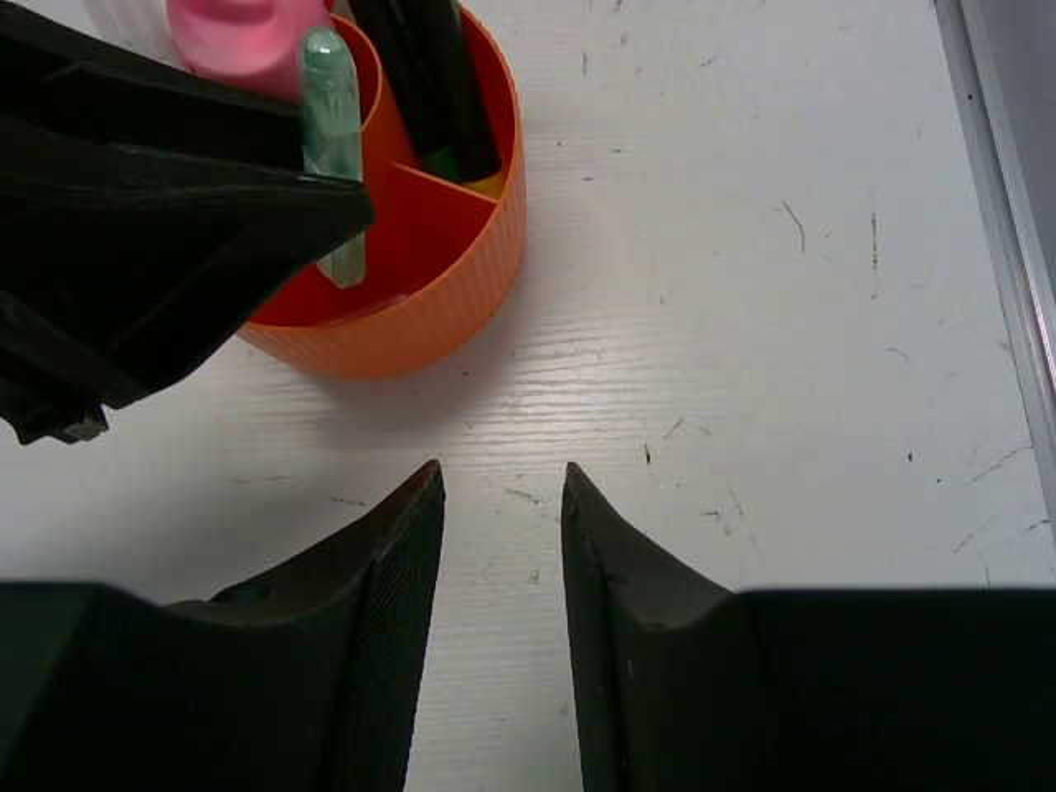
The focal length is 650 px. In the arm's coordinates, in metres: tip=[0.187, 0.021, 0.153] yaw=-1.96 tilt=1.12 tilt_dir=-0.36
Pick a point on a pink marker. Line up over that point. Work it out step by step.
Pink marker: at (233, 42)
Spot straight below the gripper: (532, 517)
Gap right in the image ≈ -0.073 m
Gap up in the image ≈ 0.116 m
Image right, in the arm's axes = (cos(yaw), sin(yaw)) = (cos(-1.96), sin(-1.96)) = (-0.379, -0.925)
Image up, in the arm's axes = (-sin(yaw), cos(yaw)) = (0.925, -0.379)
Move = gap right · image right + gap up · image up = -0.073 · (-0.379, -0.925) + 0.116 · (0.925, -0.379) = (0.135, 0.024) m
Target = tip + move = (0.187, 0.021) + (0.135, 0.024) = (0.322, 0.045) m
Distance to move = √(0.135² + 0.024²) = 0.137 m
Lined up before moving (within 0.02 m)? 0.137 ≥ 0.02, so no
